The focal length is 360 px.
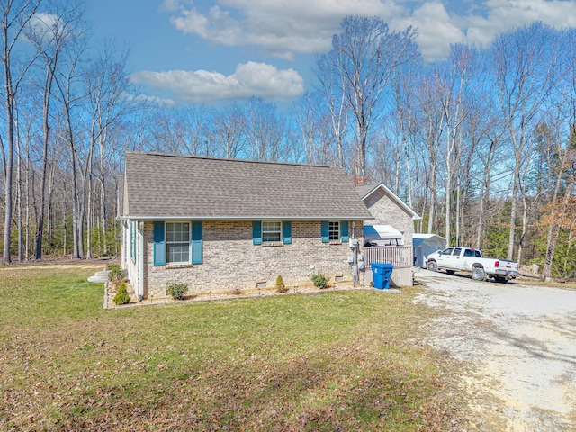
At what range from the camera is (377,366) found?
288 inches

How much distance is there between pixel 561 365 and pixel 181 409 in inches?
308

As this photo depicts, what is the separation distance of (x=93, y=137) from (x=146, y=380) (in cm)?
2910

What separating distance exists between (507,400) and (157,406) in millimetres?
5817

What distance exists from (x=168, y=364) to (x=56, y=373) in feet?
6.66

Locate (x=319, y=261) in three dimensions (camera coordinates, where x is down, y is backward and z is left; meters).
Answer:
(2.04, -15.99, -1.44)

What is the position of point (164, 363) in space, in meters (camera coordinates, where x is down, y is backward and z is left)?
(3.04, -7.36, 2.56)

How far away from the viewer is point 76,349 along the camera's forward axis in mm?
8031

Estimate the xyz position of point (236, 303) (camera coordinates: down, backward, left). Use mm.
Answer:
(3096, -12555, 1826)

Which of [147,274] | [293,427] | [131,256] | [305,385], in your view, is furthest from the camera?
[131,256]

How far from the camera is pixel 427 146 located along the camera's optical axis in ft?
115

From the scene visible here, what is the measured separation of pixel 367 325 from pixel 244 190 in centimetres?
816

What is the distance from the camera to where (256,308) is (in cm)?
1198

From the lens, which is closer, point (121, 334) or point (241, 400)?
point (241, 400)

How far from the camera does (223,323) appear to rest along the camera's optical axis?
1021cm

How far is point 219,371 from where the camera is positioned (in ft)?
22.9

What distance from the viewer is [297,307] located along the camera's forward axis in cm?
1216

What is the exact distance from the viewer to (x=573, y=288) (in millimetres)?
19062

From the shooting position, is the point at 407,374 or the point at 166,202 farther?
the point at 166,202

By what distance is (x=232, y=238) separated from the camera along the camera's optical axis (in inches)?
565

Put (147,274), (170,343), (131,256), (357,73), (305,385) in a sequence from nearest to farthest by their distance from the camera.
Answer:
(305,385), (170,343), (147,274), (131,256), (357,73)

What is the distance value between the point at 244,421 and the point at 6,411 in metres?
3.64

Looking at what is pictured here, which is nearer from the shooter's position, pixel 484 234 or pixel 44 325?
pixel 44 325
